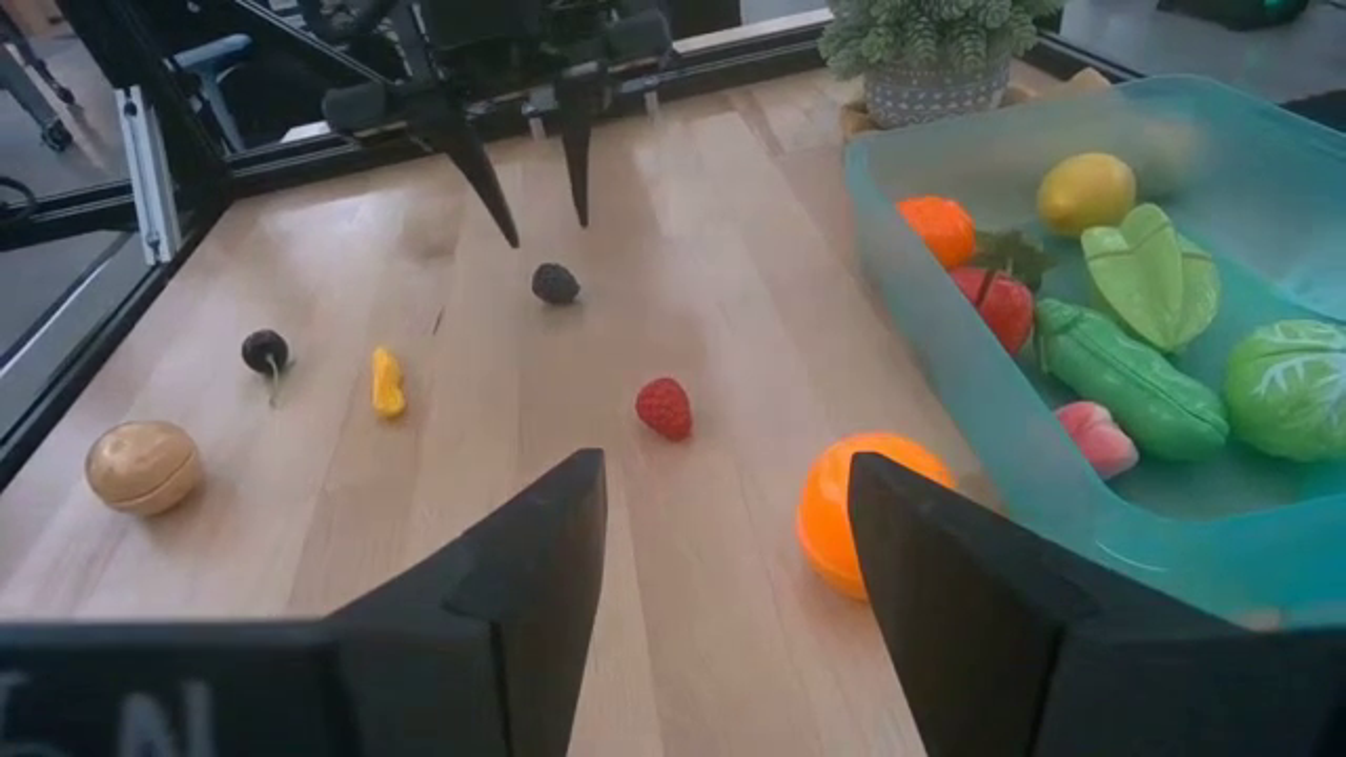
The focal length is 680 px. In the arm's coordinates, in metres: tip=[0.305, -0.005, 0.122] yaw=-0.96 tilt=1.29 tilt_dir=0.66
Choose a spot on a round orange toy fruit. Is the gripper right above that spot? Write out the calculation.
Round orange toy fruit: pixel (829, 512)
Going straight down, the gripper lands: below the picture
Error right in the picture: about 0.025 m
Error up in the picture: about 0.075 m
Picture right, in the arm's axes = (cos(yaw), sin(yaw)) = (cos(-0.96), sin(-0.96)) = (0.574, -0.819)
Picture up, in the arm's axes = (-sin(yaw), cos(yaw)) = (0.819, 0.574)
Move = error right * picture right + error up * picture up = 0.025 * (0.574, -0.819) + 0.075 * (0.819, 0.574) = (0.076, 0.023) m
New position = tip + move = (0.305, -0.005) + (0.076, 0.023) = (0.381, 0.018) m
Length of the move = sqrt(0.076^2 + 0.023^2) = 0.079 m
Lined up (within 0.02 m)? 0.079 >= 0.02, so no
